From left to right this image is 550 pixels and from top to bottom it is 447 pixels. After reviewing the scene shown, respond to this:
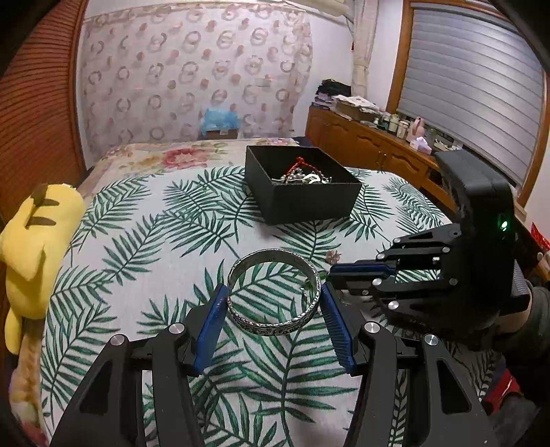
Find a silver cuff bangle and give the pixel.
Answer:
(275, 292)

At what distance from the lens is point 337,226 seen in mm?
276

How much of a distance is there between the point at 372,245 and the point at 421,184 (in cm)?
125.7

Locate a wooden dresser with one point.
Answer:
(375, 151)

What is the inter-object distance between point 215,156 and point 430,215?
1.075 meters

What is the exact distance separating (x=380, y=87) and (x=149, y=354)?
7.888 feet

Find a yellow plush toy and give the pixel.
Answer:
(34, 241)

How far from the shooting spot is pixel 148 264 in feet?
0.609

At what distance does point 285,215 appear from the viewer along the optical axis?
0.252m

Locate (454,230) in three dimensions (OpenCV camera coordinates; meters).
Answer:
(0.174, -0.003, 0.149)

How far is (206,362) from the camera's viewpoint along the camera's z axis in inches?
2.87

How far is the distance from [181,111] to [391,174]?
1932 millimetres

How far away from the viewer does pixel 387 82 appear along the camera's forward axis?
1456 mm

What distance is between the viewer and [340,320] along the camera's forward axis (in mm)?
85

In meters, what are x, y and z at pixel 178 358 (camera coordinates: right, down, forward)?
(-0.034, 0.044, 0.061)

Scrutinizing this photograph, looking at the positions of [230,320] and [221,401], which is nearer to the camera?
[221,401]

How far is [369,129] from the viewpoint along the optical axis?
4.687 feet

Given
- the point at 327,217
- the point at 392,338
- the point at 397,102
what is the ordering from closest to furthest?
1. the point at 392,338
2. the point at 327,217
3. the point at 397,102

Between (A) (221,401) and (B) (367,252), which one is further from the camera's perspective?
(B) (367,252)

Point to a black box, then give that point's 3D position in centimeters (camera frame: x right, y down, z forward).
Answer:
(303, 193), at (3.2, -4.7, 23.6)

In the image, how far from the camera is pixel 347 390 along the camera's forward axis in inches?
4.86
